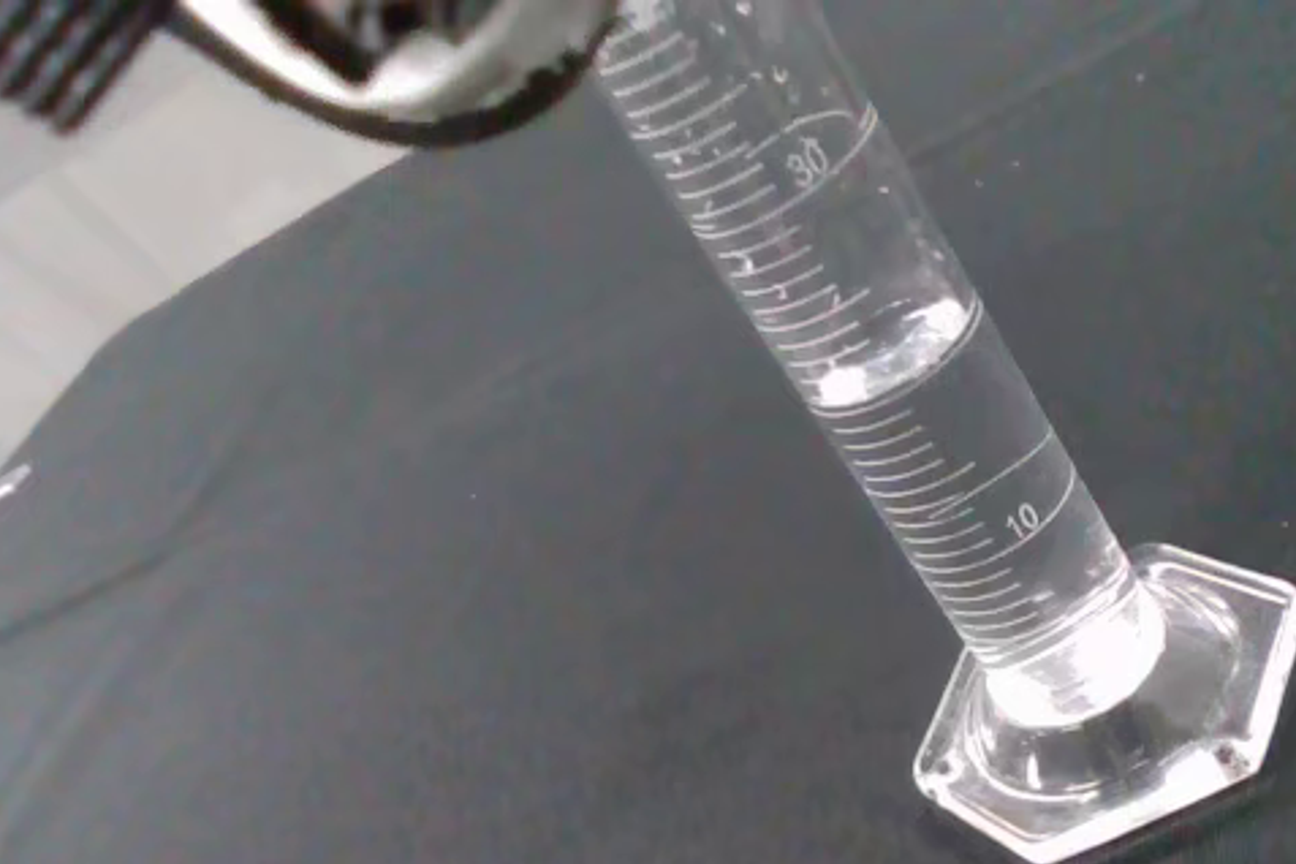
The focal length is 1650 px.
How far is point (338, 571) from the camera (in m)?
0.47
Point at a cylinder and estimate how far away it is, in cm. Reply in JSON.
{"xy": [740, 101], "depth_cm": 18.8}
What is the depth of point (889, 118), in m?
0.49
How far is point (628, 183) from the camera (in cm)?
58.9
